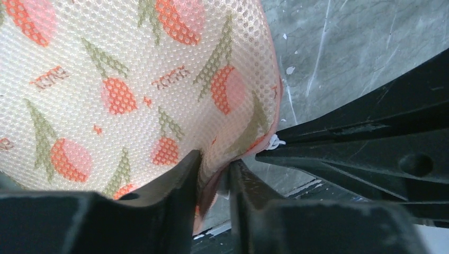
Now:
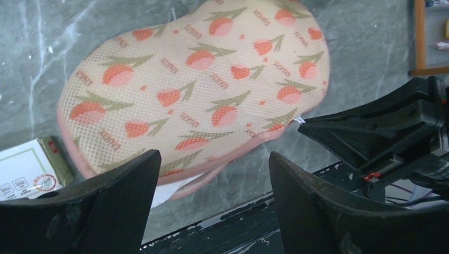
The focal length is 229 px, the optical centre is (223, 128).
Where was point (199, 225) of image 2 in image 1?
[209, 232]
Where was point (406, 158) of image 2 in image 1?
moved
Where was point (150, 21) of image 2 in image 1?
out of view
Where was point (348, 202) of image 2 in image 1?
on the gripper
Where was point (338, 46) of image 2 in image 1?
out of view
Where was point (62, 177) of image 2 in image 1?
out of view
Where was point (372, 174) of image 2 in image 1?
moved
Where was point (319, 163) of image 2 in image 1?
hidden
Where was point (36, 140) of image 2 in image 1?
out of view
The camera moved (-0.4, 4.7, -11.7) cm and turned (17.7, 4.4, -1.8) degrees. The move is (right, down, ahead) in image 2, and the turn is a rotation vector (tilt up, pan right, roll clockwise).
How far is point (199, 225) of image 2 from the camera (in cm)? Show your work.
In image 1: (209, 232)
Lens distortion: small
With the camera's turn undone = (209, 232) rotated by (-17.7, -4.4, 1.8) degrees = (180, 336)
Disparity in y = 336 − 225 = 111 px
Pixels from centre = 336 − 128 = 208 px
Depth = (focal length × move down − pixels from centre × move ahead) / disparity = (229 × 4.7 − 208 × (-11.7)) / 111 = (1076.3 − (-2433.6)) / 111 = 3509.9 / 111 = 31.6 cm
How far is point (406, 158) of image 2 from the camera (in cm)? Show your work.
In image 1: it moved, so can't triangulate
Depth by eye ≈ 20.9 cm
